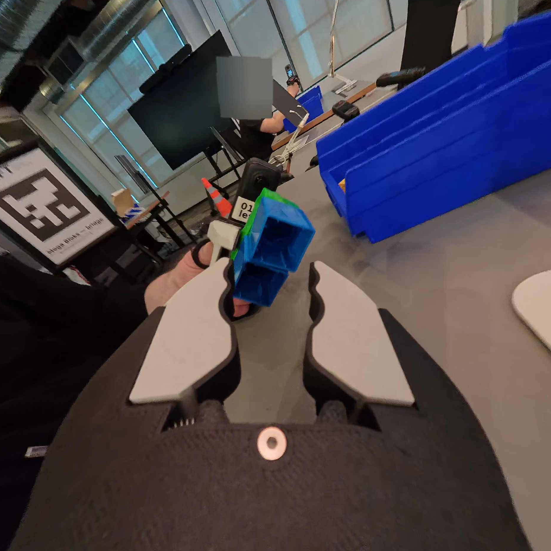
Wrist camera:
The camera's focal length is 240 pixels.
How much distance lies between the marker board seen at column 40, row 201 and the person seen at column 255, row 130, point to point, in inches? 70.9 inches
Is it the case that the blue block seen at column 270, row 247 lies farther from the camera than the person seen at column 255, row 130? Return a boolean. false
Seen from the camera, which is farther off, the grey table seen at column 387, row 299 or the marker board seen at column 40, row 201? the marker board
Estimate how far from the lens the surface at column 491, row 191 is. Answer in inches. 10.2 inches
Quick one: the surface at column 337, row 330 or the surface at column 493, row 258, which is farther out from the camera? the surface at column 493, row 258
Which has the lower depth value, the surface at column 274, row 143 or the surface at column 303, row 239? the surface at column 303, row 239
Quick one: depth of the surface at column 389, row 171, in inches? 9.3 inches
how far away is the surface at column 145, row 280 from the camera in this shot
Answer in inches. 74.2 inches
